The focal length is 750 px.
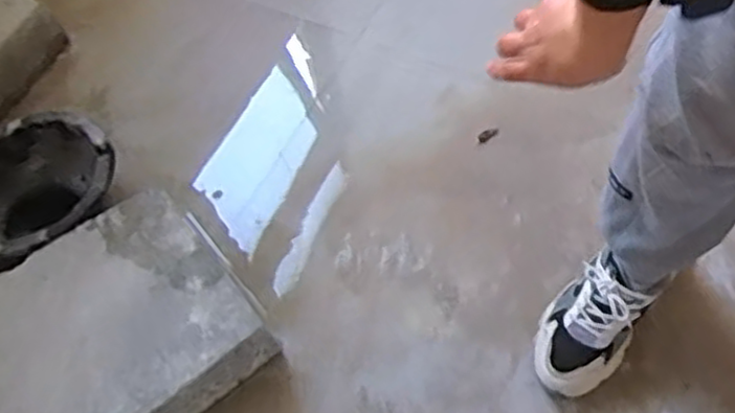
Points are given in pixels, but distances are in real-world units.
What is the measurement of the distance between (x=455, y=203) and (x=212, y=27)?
53.7 cm

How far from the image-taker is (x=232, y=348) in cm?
88.8

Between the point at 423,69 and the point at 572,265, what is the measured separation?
0.38 metres

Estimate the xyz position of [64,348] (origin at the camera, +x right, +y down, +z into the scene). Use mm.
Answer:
(-338, 159, 915)

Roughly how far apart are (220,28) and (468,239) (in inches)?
22.73

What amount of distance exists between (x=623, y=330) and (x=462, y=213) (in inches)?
10.92

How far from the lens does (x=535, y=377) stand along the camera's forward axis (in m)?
0.89

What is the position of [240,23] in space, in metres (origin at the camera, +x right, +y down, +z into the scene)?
(-0.210, -0.308, 1.271)

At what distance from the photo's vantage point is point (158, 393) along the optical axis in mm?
872

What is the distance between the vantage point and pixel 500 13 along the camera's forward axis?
116.3cm

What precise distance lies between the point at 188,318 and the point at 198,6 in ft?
2.04

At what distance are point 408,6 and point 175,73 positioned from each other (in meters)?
0.39

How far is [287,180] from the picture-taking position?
1.07 metres

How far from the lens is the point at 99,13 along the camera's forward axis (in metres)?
1.31

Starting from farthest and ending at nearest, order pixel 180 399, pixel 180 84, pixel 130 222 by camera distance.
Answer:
pixel 180 84 → pixel 130 222 → pixel 180 399

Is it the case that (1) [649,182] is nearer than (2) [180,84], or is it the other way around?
(1) [649,182]

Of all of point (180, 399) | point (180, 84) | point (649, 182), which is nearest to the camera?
point (649, 182)

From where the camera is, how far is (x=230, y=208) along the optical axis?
1068 mm

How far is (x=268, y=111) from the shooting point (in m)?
1.16

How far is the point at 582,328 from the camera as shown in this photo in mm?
865

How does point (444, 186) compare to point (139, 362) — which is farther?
point (444, 186)

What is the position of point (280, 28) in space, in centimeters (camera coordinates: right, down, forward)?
(-14.3, -29.9, 126.0)

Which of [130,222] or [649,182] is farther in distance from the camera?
[130,222]
